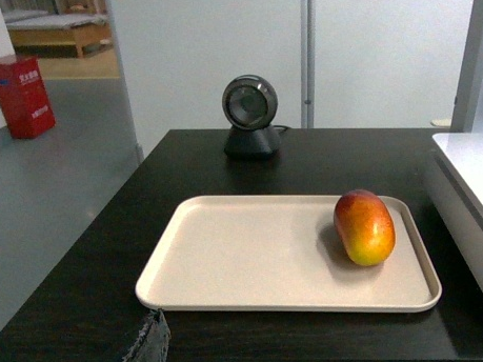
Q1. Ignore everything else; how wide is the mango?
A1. ~59 mm

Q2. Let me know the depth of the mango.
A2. ~441 mm

